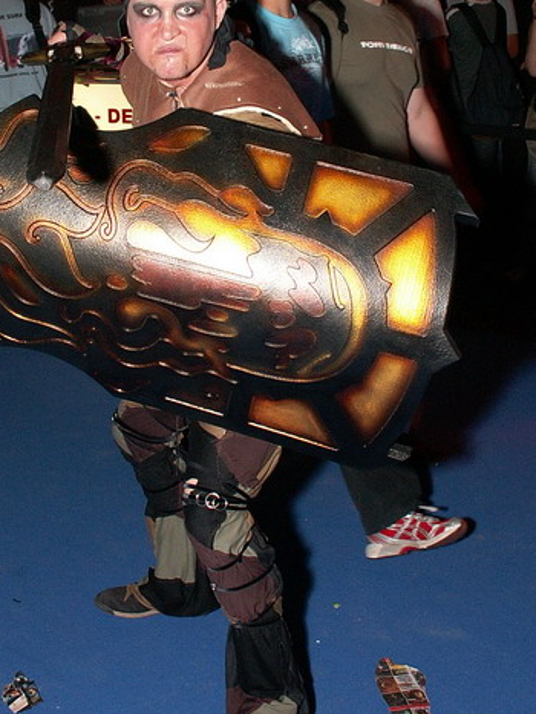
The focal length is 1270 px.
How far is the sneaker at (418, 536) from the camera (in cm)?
356.9
